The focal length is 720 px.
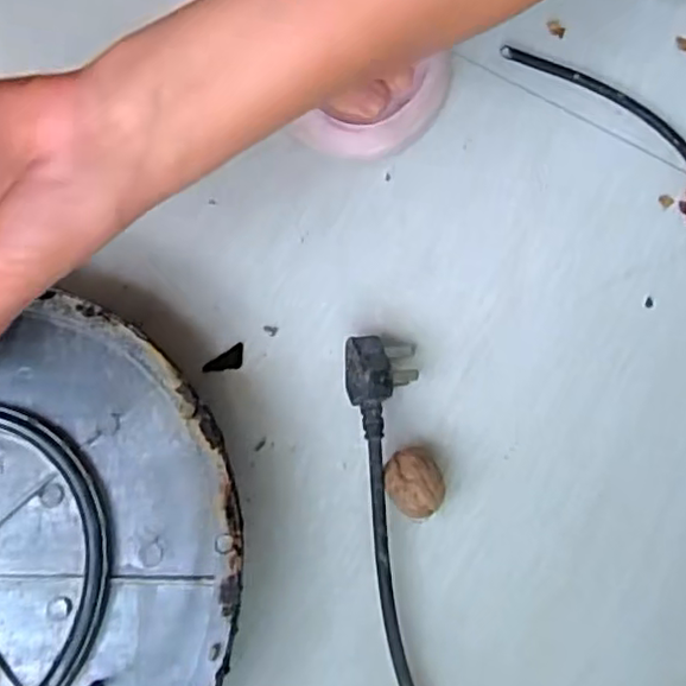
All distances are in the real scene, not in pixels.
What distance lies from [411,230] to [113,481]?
0.676 ft

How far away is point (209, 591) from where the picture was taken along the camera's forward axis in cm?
35.0

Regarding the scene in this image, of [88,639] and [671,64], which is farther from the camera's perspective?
[671,64]

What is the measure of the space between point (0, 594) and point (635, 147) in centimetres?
41.1

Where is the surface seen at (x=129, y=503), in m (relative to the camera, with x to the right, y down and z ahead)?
(-0.101, 0.076, 0.364)

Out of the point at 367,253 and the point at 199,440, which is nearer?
the point at 199,440

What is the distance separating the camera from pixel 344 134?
1.353ft

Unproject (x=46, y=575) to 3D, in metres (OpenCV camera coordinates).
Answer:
(-0.136, 0.106, 0.359)

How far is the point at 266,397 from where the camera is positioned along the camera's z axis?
40.5 centimetres

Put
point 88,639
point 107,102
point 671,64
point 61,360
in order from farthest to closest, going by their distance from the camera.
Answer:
point 671,64 > point 61,360 > point 88,639 > point 107,102

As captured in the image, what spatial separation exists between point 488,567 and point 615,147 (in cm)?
25.3

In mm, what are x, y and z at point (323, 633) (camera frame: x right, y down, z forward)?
(-9, 142, 375)

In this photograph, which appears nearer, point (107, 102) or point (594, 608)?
point (107, 102)

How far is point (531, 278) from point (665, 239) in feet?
0.273

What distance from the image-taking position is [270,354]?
410 mm

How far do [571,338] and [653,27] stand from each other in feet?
0.708

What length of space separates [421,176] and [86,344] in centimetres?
20.9

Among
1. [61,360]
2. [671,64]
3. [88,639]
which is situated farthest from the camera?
[671,64]

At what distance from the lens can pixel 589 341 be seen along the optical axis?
1.309 ft

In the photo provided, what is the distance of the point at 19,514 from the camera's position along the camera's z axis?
367mm

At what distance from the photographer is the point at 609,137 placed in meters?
0.422

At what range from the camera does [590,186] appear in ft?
1.365

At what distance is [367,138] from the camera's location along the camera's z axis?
409 millimetres
